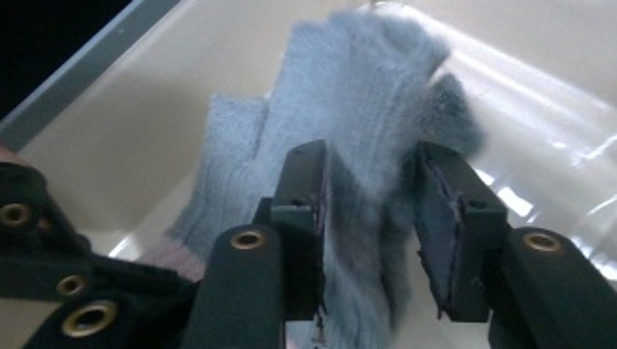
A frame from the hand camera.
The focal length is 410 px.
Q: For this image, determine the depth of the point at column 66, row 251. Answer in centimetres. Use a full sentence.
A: The range from the camera to the point at column 66, row 251 is 9 cm.
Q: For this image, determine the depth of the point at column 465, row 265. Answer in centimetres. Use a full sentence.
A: The range from the camera to the point at column 465, row 265 is 7 cm.
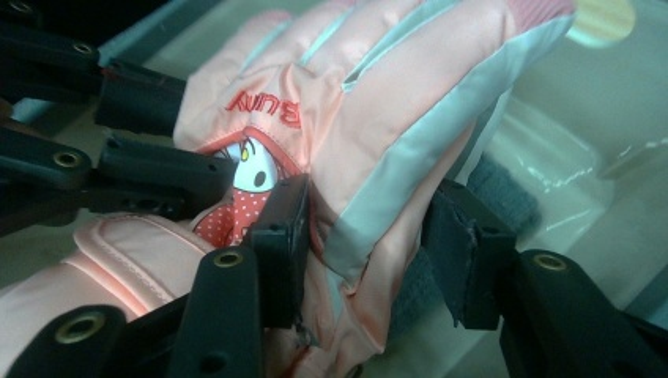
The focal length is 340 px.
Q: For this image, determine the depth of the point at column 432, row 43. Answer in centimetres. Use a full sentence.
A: The range from the camera to the point at column 432, row 43 is 7 cm.
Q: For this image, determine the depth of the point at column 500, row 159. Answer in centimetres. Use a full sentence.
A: The range from the camera to the point at column 500, row 159 is 18 cm.
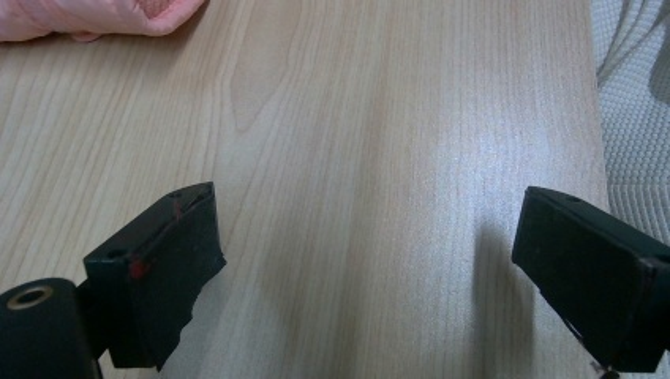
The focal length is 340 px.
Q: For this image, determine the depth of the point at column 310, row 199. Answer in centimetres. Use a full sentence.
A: The range from the camera to the point at column 310, row 199 is 12 cm.
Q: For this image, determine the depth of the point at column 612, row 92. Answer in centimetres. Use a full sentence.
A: The range from the camera to the point at column 612, row 92 is 13 cm.
